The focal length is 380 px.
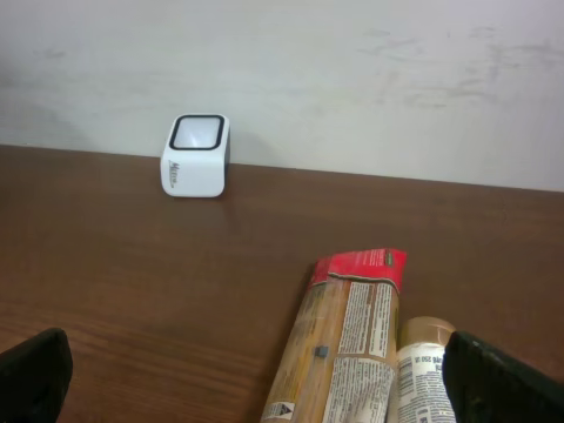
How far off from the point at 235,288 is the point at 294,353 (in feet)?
0.39

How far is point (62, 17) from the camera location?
0.59m

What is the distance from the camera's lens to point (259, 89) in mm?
587

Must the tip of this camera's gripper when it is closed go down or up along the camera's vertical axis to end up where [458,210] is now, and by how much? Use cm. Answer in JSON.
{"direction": "up", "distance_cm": 3.5}

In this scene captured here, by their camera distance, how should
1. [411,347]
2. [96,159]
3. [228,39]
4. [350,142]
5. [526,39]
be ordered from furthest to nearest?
[96,159] > [350,142] > [228,39] > [526,39] > [411,347]

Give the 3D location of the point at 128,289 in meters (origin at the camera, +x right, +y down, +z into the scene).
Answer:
(-0.152, 0.077, 0.366)

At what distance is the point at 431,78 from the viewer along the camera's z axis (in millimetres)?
535

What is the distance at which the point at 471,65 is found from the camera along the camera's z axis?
519 millimetres

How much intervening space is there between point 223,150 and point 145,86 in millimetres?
211

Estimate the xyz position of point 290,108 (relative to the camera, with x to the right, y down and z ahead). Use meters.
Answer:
(0.012, -0.159, 0.592)

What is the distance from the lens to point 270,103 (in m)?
0.59

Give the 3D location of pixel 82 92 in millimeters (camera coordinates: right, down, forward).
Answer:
(-352, -211, 646)

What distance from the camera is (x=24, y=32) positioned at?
2.007 feet

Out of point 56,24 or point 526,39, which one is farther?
point 56,24

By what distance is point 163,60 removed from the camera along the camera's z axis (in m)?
0.59

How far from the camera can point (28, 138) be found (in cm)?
71.5

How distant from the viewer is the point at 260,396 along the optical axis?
10.71 inches

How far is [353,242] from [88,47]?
0.53 m

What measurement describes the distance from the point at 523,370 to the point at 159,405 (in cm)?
25.2

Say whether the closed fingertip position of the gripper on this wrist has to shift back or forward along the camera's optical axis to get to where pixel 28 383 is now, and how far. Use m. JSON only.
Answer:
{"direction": "back", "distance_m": 0.020}

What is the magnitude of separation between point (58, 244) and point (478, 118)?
576 mm

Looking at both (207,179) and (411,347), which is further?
(207,179)

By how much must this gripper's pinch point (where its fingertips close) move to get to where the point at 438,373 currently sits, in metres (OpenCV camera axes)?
(0.101, 0.063, 0.142)

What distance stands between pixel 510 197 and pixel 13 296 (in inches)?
24.85

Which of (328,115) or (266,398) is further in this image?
(328,115)

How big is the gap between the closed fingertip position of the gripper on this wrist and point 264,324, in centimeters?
24.7

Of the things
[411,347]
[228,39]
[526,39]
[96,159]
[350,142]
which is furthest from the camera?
[96,159]
